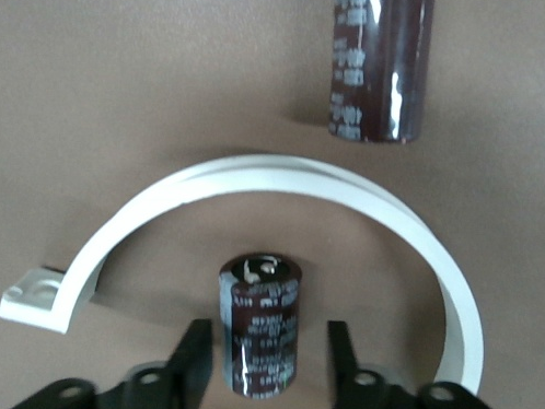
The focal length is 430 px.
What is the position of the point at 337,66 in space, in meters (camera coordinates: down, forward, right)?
(-0.043, 0.131, 0.020)

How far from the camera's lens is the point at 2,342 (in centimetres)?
19.0

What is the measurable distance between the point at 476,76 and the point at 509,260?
74 millimetres

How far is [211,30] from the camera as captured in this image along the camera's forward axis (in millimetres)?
143

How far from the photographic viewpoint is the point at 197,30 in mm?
143

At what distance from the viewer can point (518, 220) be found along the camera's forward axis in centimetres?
15.8

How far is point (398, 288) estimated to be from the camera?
0.561 ft

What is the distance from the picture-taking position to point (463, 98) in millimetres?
146

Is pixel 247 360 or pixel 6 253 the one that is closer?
pixel 247 360

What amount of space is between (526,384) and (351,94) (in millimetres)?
154

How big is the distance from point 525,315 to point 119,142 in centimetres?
17.6

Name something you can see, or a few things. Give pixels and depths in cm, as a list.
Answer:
- small electrolytic capacitor (262,323): 14.5 cm
- white arc-shaped clip (268,178): 13.5 cm

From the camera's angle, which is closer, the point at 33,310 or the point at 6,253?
the point at 33,310

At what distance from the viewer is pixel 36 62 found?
150 millimetres

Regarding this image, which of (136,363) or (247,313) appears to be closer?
(247,313)

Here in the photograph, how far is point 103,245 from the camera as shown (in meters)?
0.148

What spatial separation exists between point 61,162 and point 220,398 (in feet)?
0.400

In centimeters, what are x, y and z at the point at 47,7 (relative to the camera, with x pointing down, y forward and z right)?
(-6.6, 14.4, -7.5)
